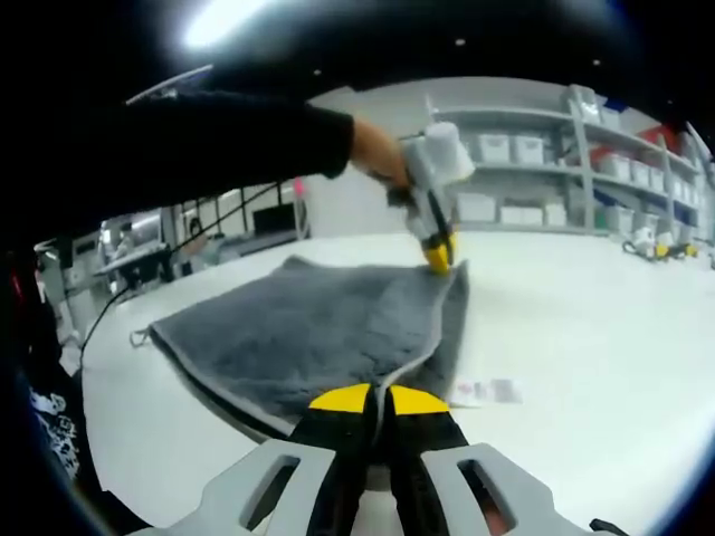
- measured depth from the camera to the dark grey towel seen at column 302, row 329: 0.21 m
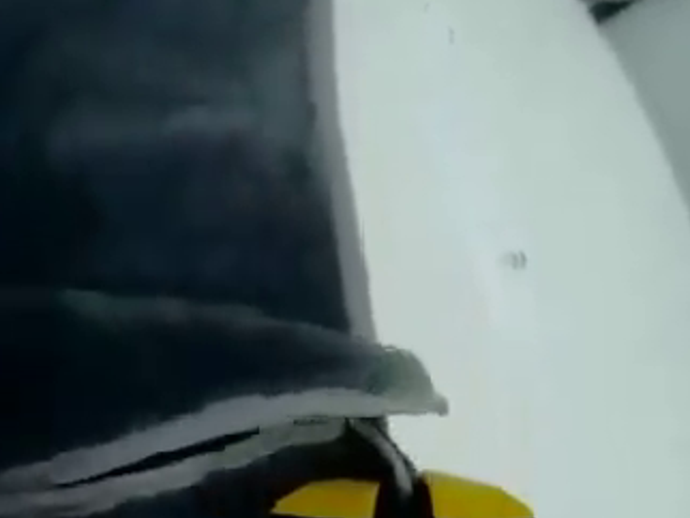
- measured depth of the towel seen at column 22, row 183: 0.12 m
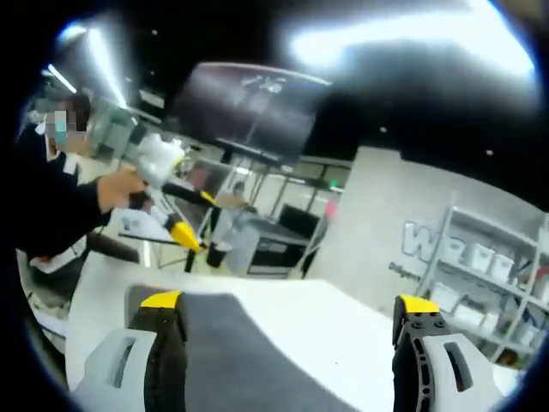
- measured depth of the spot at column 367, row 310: 0.80 m
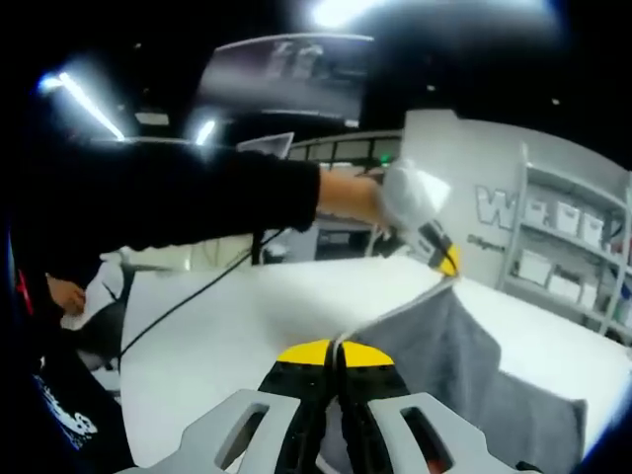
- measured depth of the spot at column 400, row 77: 1.88 m
